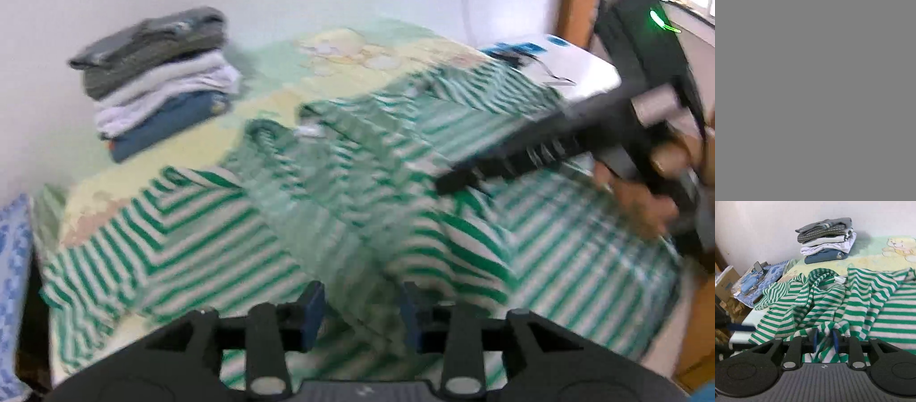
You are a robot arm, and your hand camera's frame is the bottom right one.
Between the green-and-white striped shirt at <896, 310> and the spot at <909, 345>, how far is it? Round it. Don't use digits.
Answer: Eight centimetres.
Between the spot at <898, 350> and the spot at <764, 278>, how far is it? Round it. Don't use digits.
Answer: Eighty-six centimetres.
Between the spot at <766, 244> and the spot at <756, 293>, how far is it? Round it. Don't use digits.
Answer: Fifty-four centimetres.
